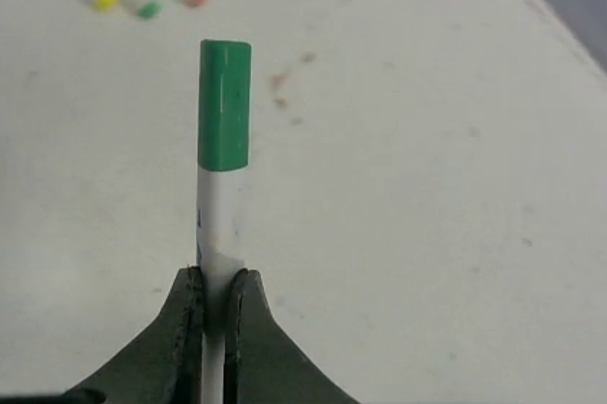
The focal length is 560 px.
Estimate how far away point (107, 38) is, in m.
0.289
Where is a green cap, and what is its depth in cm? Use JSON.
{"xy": [222, 58], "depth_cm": 12.9}
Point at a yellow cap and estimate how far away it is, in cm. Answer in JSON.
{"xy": [107, 0], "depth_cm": 28.6}
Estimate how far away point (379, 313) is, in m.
0.374
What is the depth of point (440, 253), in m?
0.407
